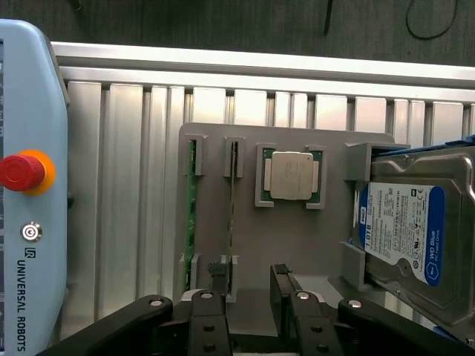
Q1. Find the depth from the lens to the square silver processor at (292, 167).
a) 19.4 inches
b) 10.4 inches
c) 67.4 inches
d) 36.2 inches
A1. b

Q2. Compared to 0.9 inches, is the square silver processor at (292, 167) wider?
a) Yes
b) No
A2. a

